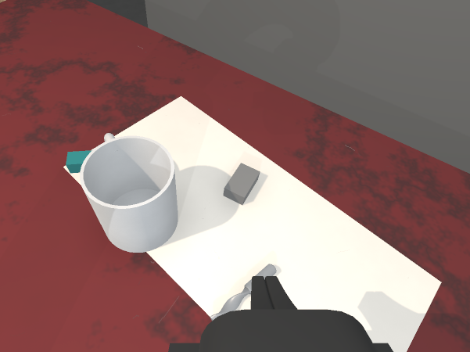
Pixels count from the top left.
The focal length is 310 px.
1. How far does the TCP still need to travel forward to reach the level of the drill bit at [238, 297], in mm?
113
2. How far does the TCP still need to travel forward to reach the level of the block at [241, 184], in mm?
214
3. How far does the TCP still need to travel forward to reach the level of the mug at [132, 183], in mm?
203
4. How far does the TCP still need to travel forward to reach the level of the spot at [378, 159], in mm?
284
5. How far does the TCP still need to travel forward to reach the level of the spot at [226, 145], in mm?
284
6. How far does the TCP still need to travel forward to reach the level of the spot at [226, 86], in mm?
387
